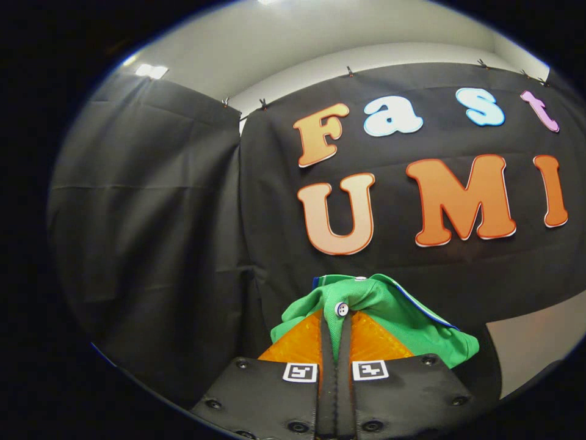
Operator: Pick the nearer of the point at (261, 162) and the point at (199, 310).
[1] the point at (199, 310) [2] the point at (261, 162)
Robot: 1
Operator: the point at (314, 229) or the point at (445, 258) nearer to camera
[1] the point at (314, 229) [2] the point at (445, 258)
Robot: 2
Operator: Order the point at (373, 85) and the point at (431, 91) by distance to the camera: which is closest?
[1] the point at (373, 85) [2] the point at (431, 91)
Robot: 2
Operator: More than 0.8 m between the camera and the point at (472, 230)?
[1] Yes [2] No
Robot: 2
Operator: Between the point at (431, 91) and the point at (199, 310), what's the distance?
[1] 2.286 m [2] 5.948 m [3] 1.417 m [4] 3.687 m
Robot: 3
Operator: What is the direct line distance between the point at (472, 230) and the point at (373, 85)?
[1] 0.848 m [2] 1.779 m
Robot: 1
